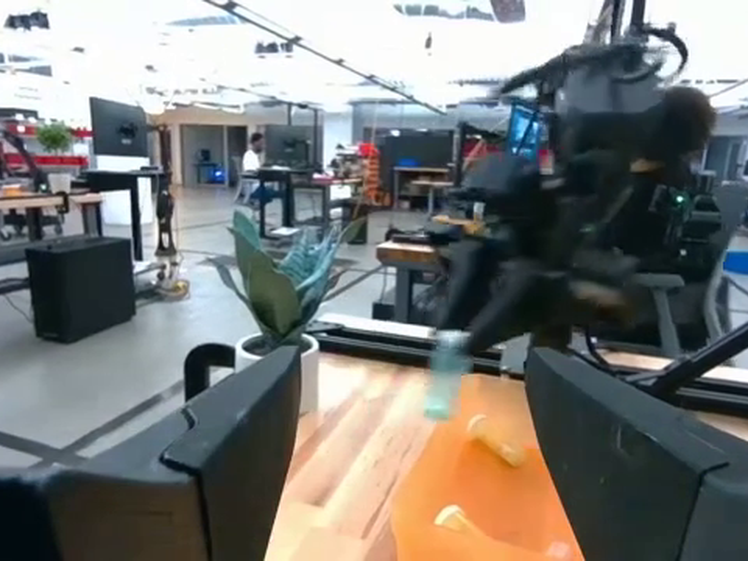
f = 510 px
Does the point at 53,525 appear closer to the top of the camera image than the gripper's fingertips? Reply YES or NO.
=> NO.
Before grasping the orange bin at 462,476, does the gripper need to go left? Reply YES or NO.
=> NO.
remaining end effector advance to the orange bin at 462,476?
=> 12.1 inches.
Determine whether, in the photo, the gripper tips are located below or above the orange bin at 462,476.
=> Above.
